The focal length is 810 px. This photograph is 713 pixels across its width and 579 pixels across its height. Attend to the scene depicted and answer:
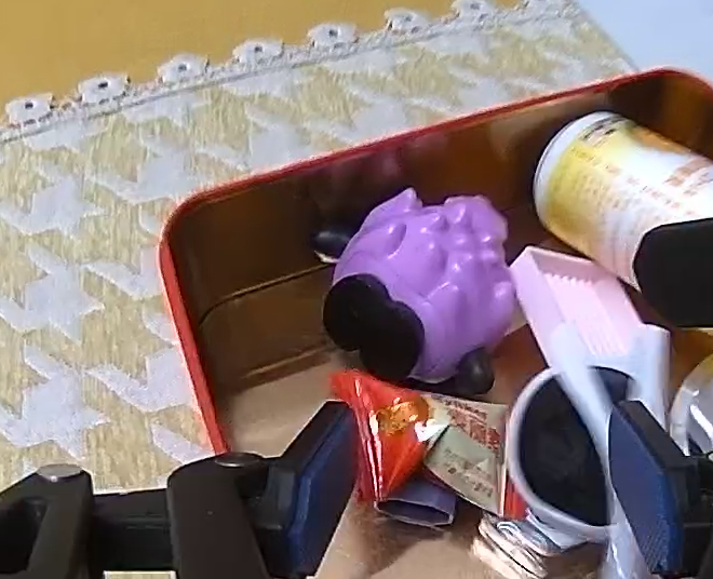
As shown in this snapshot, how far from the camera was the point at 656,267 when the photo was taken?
13.7 cm

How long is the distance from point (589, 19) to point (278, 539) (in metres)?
0.33

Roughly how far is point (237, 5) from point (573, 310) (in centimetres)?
23.5

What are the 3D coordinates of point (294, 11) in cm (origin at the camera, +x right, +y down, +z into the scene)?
(-3.2, -12.9, 36.4)

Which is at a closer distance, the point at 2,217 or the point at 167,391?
the point at 167,391

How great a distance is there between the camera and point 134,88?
1.097 ft

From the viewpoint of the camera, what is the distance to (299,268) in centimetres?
25.6

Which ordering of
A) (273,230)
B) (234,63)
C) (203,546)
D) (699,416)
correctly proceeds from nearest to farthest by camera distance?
(203,546) < (699,416) < (273,230) < (234,63)

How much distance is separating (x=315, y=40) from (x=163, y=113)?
7.6 cm

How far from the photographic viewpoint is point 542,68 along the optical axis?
0.34 m

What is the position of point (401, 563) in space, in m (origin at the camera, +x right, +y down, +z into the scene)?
(0.011, 0.078, 0.222)

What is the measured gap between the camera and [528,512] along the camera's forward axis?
0.20m

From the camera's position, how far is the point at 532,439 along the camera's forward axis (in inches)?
7.95

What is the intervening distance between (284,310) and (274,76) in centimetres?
12.6

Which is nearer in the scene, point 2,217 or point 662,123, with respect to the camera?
point 662,123

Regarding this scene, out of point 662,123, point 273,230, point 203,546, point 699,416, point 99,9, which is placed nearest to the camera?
point 203,546

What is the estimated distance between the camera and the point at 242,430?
245 mm

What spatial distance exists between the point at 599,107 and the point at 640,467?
167 mm

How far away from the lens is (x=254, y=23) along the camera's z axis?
1.181 ft

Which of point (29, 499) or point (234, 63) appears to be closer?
point (29, 499)

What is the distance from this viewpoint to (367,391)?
20.0 centimetres

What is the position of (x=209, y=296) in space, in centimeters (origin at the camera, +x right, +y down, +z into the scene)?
(-4.5, 0.2, 24.7)

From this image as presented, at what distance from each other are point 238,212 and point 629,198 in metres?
0.11
